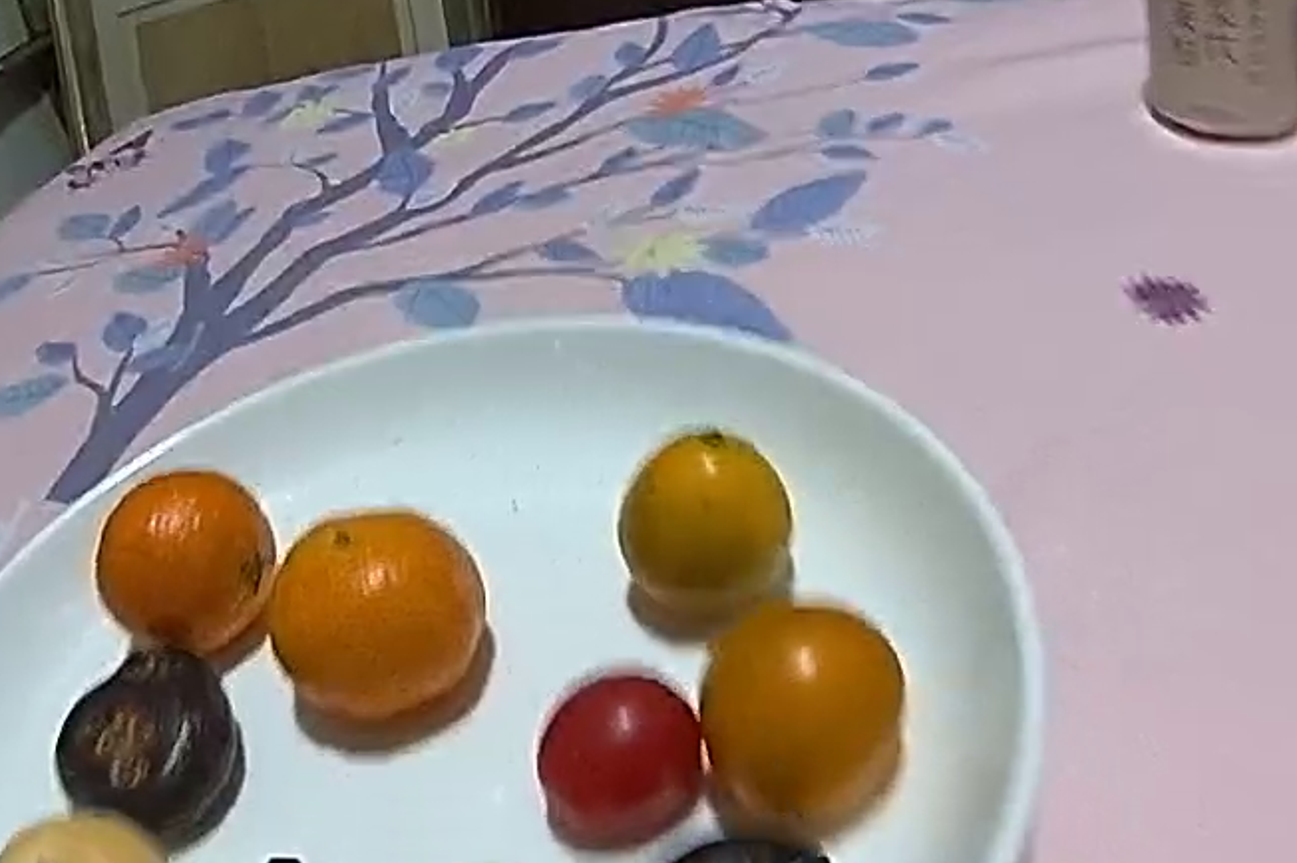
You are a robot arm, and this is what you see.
If this photo were flipped vertically, top to bottom, would the dark brown fruit at pixel [154, 756] be on the left or right side of the red tomato at pixel [619, 756]?
left
If the dark brown fruit at pixel [154, 756] should be pushed toward the red tomato at pixel [619, 756], do the fingers go on its left or right side in the camera image?
left
